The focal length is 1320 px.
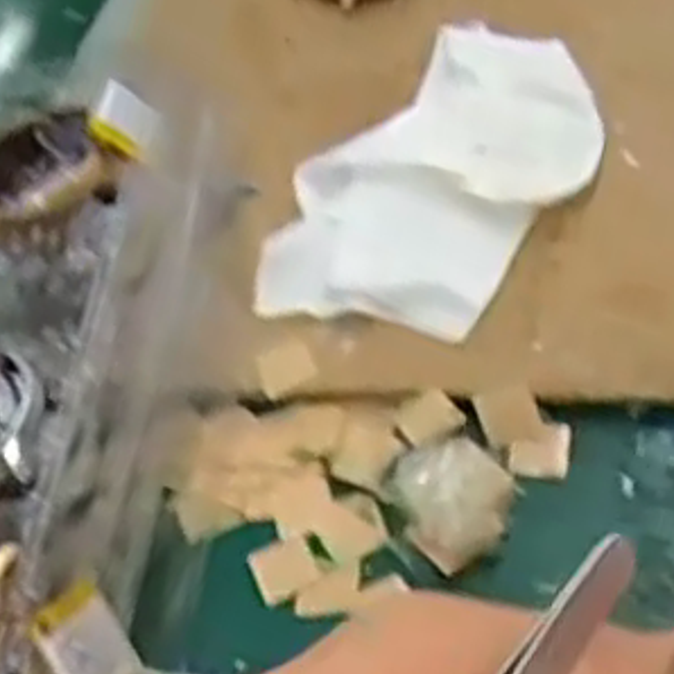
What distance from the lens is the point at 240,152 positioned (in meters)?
0.41

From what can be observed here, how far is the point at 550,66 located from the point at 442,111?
3.9 cm

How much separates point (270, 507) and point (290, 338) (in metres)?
0.05

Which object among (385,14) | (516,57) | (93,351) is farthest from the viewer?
(385,14)

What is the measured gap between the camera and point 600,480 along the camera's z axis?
0.34 meters

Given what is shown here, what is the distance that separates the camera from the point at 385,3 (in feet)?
1.49

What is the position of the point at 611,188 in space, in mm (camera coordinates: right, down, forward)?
(80, -43, 380)

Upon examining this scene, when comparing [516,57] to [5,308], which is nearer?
[5,308]

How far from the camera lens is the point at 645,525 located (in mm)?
326

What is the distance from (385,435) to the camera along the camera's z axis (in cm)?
34.6

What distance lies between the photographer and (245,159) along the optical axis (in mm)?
411

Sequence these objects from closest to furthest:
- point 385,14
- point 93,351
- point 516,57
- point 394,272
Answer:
1. point 93,351
2. point 394,272
3. point 516,57
4. point 385,14

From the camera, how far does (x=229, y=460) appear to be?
35.7 centimetres

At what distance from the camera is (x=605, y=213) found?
1.227 feet

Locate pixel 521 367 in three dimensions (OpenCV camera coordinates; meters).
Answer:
(0.049, 0.008, 0.352)

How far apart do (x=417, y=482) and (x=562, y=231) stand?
91mm

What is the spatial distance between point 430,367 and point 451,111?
0.09 m

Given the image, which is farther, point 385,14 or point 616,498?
point 385,14

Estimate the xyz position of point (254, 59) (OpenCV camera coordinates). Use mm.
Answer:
(-27, -91, 440)

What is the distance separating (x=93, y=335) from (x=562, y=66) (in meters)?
0.17

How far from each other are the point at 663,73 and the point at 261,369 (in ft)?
0.53

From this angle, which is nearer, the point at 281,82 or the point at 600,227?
the point at 600,227

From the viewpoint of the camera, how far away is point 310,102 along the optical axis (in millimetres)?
432
